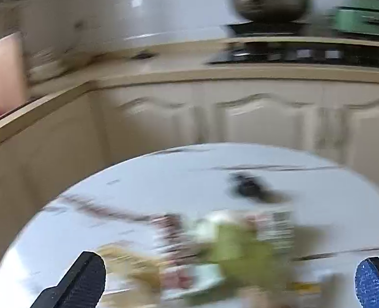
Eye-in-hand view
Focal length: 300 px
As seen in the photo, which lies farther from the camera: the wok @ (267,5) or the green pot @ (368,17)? That's the wok.
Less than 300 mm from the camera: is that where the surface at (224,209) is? No
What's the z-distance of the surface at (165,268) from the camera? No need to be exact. Somewhere near 321 mm.
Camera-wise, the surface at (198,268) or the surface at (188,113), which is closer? The nearer one is the surface at (198,268).
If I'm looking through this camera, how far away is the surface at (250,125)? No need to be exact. It's roughly 997 mm from the lens.
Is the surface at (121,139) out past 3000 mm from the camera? No
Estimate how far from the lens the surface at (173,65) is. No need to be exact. The depth is 1052 mm.
